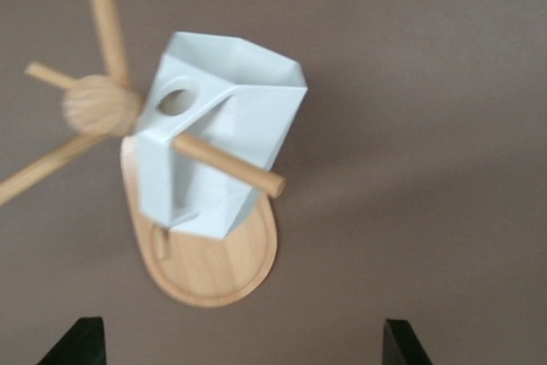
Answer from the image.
### In which direction and by how much should the end effector translate sideways to align with the bamboo rack at [205, 270]? Tell me briefly. (Use "skip" if it's out of view.)
Maybe 6.0 cm to the left.

### Please say if the white faceted cup at [224, 130] is on the left or right of the tool. Tell me briefly. (Use "skip" if it's out of view.)
Left, as far as I can tell.

